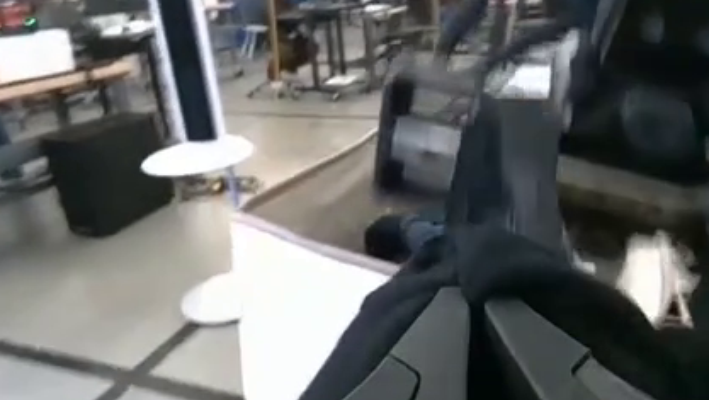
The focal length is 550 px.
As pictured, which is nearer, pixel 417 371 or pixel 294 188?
pixel 417 371

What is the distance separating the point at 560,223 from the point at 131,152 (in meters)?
3.415

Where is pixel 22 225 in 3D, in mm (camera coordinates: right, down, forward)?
(-1952, 157, 3521)

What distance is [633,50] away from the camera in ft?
0.574

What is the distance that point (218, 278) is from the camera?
8.628 ft

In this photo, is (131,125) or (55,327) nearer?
(55,327)

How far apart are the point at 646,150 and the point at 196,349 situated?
7.144ft

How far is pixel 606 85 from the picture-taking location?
0.595 feet

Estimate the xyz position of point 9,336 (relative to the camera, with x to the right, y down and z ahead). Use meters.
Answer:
(-1.403, 0.562, 2.417)

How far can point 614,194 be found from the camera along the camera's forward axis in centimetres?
17.8

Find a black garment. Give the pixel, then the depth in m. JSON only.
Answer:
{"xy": [556, 291], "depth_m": 0.097}

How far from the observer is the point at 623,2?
0.164 metres

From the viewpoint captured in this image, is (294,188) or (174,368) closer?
(294,188)

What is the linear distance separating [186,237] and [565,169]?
312.0 cm

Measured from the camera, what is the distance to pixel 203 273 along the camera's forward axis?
273.2 cm

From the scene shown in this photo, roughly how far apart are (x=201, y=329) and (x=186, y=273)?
0.527m

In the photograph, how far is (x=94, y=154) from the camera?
309.5cm

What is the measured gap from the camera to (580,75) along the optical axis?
187 millimetres
